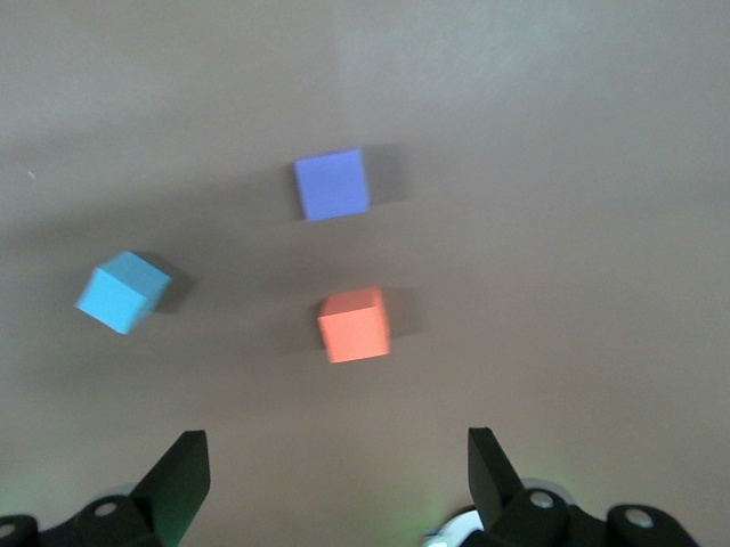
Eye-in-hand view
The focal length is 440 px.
<question>what in-plane offset gets the end effector aligned with the blue block near column 123, row 293 in the wrist cam view
[a] left by 252 millimetres; up by 4 millimetres
[b] right by 252 millimetres; up by 4 millimetres</question>
<answer>[a]</answer>
<question>Is 200 millimetres more than the distance from the fingertips to the purple block near column 332, row 185?
[a] No
[b] Yes</question>
<answer>[a]</answer>
<question>from the fingertips, is the orange block near column 355, row 325 under 630 millimetres away
[a] No
[b] Yes</question>
<answer>[b]</answer>
